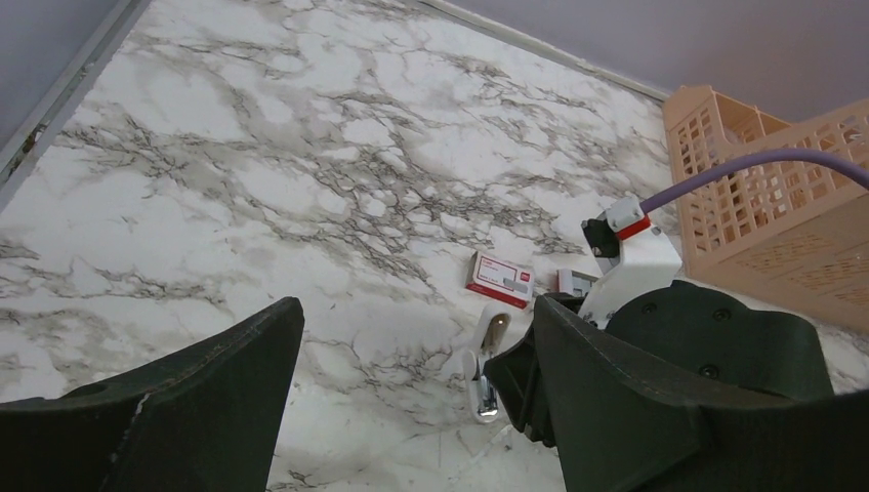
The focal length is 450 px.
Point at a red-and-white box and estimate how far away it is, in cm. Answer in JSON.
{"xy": [502, 281], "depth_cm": 46.0}
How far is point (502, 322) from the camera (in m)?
0.38
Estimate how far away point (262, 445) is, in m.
0.11
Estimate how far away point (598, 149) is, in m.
0.62
